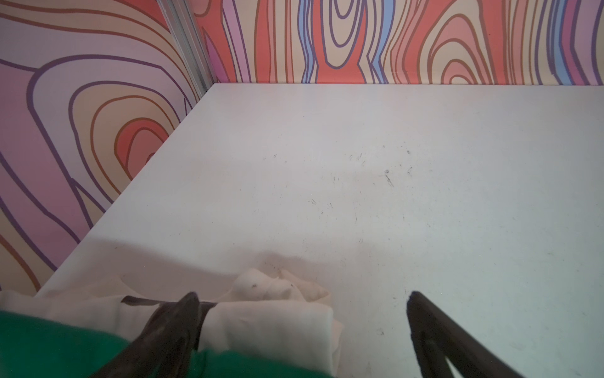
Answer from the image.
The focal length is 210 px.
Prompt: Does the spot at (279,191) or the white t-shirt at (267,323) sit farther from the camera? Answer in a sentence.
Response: Of the spot at (279,191) and the white t-shirt at (267,323), the one with the larger depth is the spot at (279,191).

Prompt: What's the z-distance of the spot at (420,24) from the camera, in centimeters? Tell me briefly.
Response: The depth of the spot at (420,24) is 33.4 cm.

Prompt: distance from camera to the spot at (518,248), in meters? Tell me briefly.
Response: The spot at (518,248) is at a depth of 0.176 m.

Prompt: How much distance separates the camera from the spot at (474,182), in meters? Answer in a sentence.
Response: The spot at (474,182) appears at a camera distance of 0.222 m.

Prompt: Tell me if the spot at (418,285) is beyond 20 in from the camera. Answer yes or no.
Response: no

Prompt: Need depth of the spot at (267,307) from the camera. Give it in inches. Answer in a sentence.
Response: The estimated depth of the spot at (267,307) from the camera is 4.3 in.

